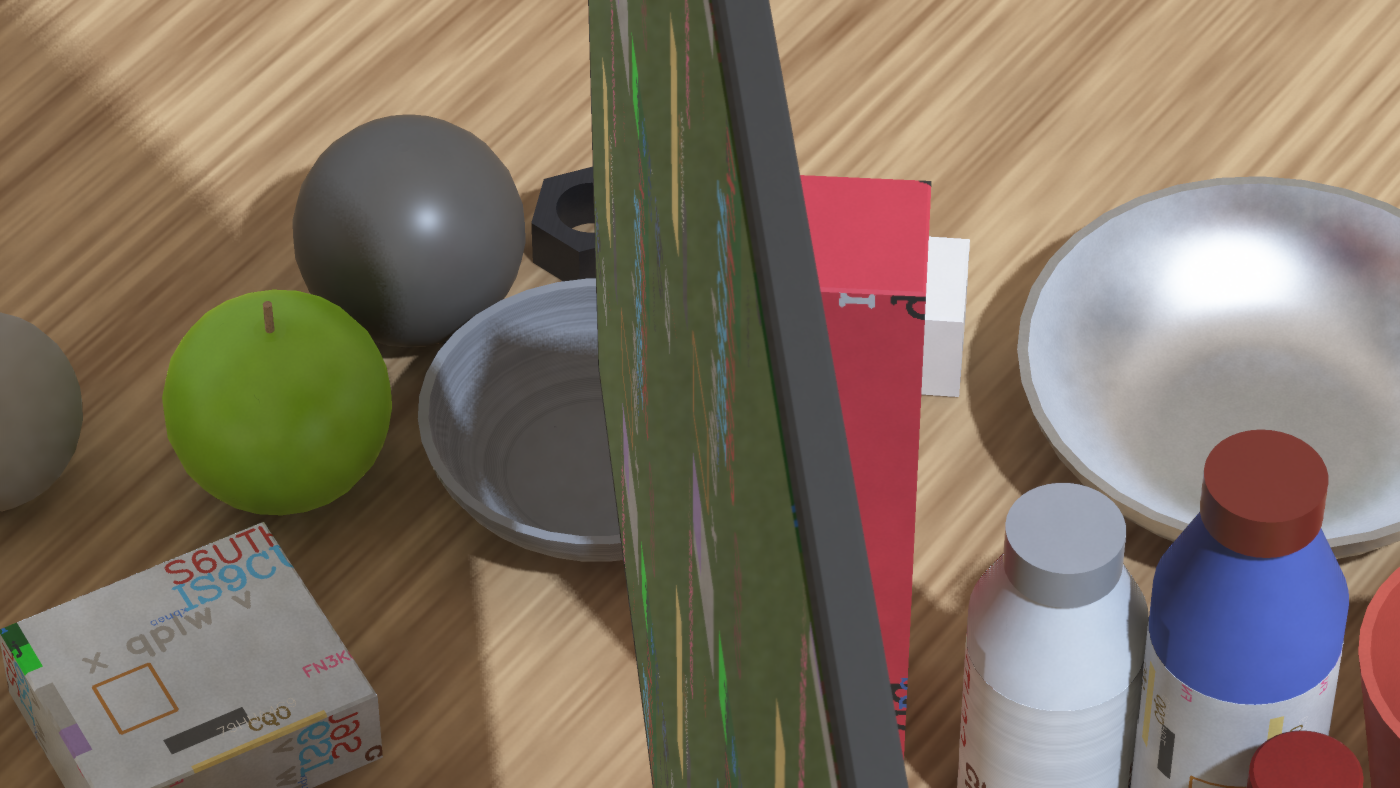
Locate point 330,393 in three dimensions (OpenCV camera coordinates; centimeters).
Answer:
(-10.1, 0.0, 125.9)

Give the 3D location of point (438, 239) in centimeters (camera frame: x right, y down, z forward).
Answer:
(-7.3, -4.3, 129.3)

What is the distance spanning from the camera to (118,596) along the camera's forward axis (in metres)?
1.239

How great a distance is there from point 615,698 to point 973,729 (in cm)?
11.1

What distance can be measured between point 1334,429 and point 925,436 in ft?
0.380

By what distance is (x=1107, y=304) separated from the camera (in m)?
1.329

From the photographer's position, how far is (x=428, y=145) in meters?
1.302

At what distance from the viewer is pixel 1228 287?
134.1 cm

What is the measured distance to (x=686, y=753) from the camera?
94.7cm

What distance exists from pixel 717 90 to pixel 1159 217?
61.7cm

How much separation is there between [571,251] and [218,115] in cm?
13.2

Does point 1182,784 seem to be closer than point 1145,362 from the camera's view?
Yes

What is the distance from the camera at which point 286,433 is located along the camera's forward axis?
125.5 centimetres

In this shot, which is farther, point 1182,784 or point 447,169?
point 447,169

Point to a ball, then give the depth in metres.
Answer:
(409,228), 1.291 metres

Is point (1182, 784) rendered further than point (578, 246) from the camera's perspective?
No

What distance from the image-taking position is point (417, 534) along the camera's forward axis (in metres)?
1.291

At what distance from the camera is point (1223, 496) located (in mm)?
1109
